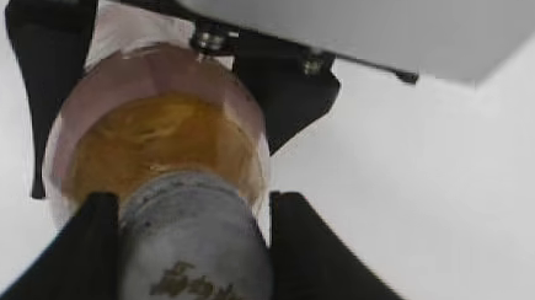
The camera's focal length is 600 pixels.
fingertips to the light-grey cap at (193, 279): 16 millimetres
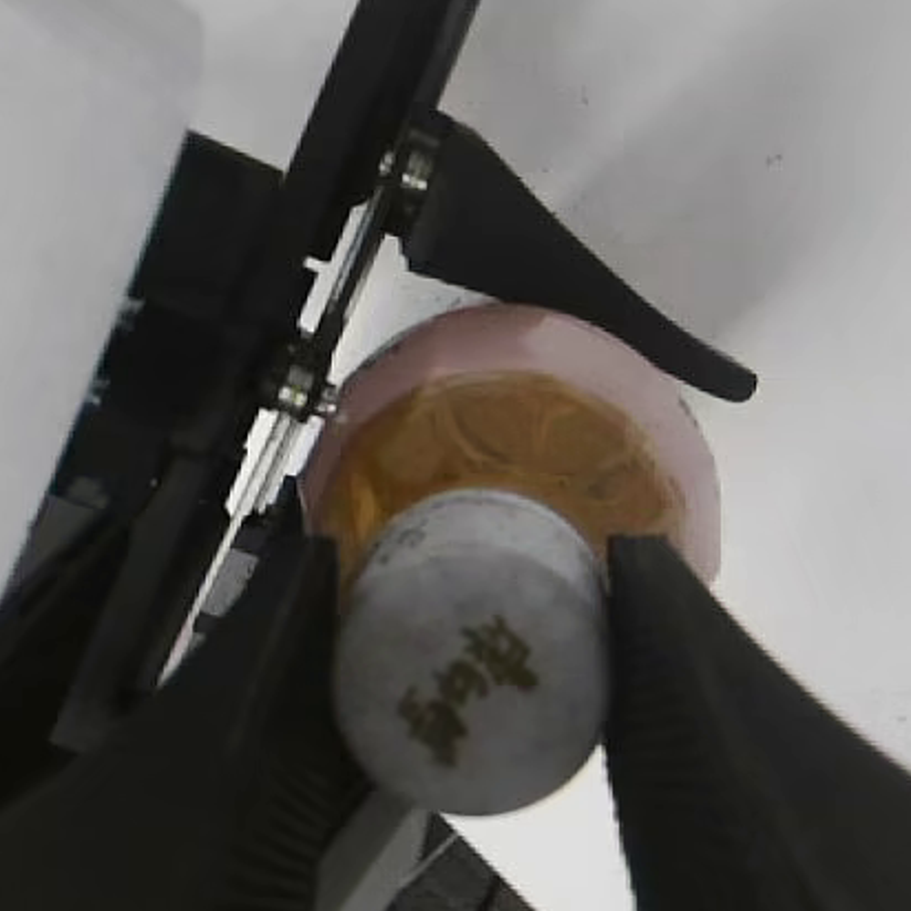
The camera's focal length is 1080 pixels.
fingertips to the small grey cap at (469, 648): 16 millimetres
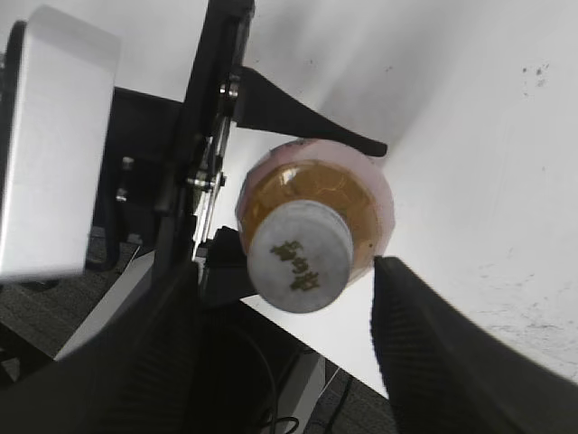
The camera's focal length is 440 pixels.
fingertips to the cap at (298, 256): 11 millimetres
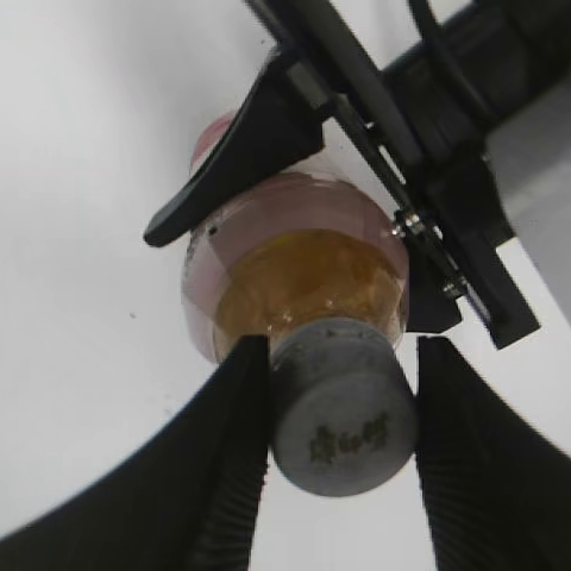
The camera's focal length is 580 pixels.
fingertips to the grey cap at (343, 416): 17 millimetres
